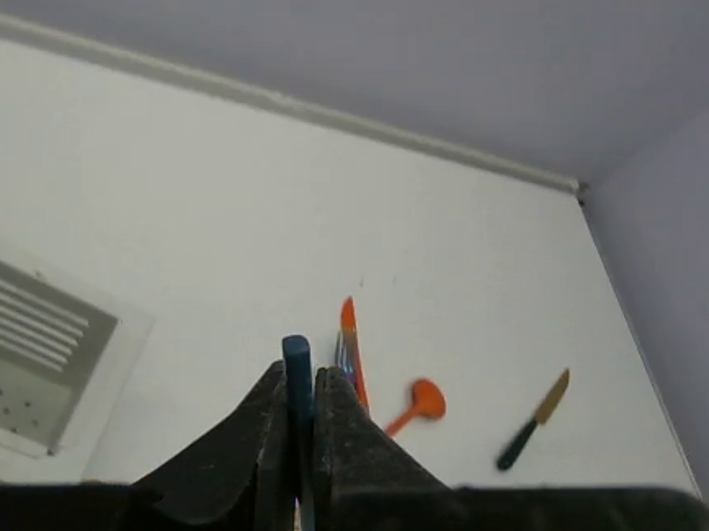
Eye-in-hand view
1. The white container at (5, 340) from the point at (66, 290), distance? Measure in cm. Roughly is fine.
about 8 cm
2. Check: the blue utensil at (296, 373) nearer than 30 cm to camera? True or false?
true
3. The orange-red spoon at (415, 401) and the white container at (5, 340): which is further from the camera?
the orange-red spoon
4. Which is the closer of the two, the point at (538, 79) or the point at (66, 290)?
the point at (66, 290)
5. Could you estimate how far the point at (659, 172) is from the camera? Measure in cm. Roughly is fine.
about 94 cm
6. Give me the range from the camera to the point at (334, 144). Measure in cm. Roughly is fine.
about 70 cm
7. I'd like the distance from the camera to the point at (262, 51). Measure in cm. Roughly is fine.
about 66 cm
